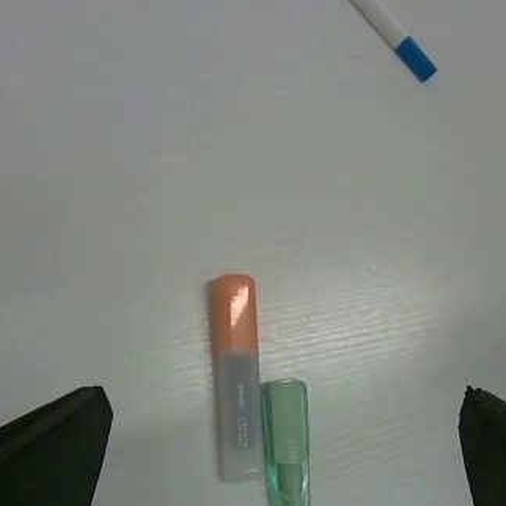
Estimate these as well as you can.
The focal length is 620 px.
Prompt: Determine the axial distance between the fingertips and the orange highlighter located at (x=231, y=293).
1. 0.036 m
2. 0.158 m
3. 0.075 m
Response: 2. 0.158 m

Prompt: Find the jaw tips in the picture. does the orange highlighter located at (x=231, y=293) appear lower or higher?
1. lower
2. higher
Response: 2. higher

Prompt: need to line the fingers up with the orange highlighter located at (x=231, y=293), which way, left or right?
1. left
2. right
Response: 1. left

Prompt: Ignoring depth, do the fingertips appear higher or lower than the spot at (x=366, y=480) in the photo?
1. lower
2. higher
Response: 2. higher

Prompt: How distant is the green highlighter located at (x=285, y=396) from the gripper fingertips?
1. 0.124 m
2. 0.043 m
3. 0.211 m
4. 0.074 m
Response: 3. 0.211 m

